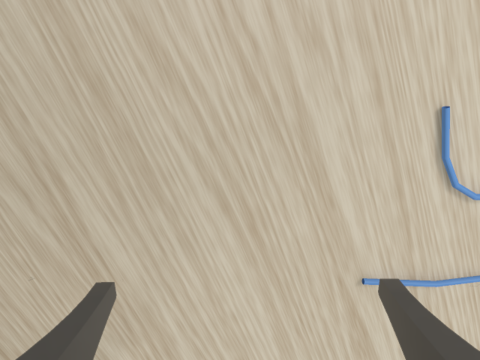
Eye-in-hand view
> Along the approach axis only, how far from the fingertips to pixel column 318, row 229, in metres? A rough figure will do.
About 0.08 metres.
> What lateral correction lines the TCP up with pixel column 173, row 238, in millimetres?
32 millimetres to the left.
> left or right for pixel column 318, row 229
Right!
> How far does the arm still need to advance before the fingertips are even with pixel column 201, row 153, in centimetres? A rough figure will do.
Roughly 7 centimetres ahead of the tips.
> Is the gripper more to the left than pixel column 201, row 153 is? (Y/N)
N.
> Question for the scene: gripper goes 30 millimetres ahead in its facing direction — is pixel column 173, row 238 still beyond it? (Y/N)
Y.
